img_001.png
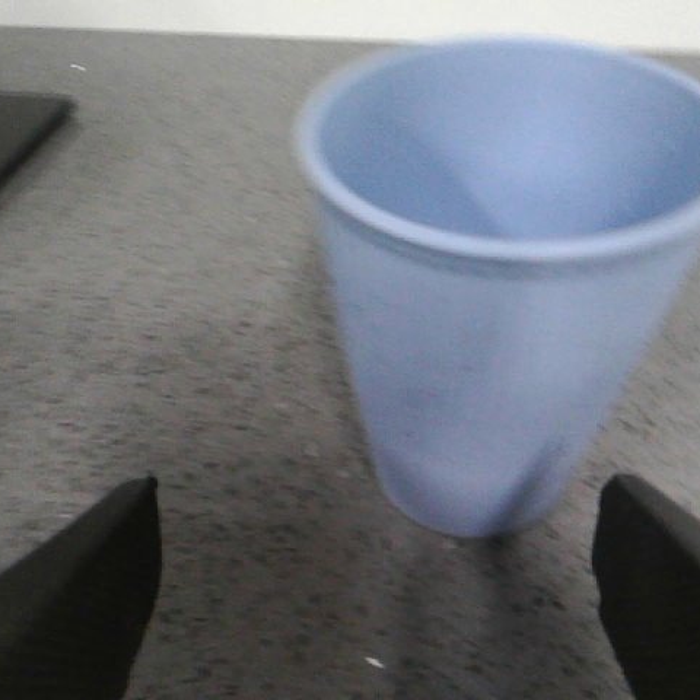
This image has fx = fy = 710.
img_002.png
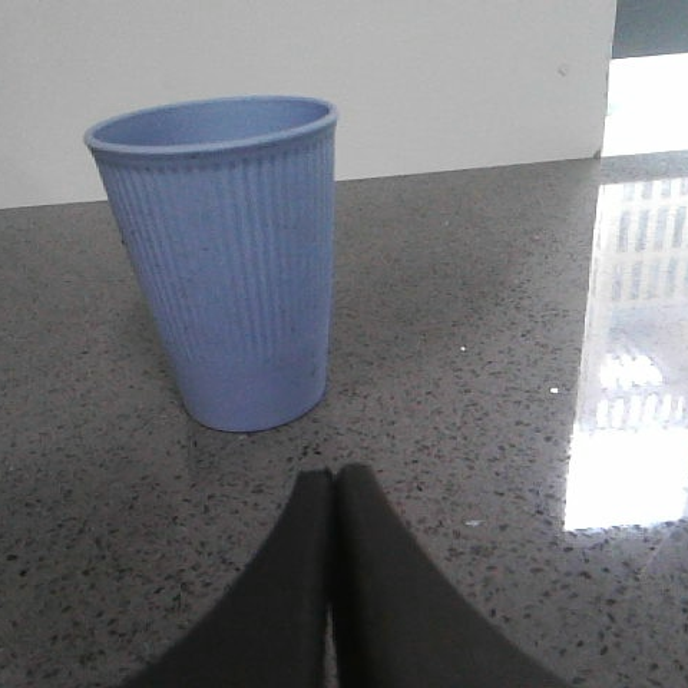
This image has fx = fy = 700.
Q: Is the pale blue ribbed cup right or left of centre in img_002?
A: left
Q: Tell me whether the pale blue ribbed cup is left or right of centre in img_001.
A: right
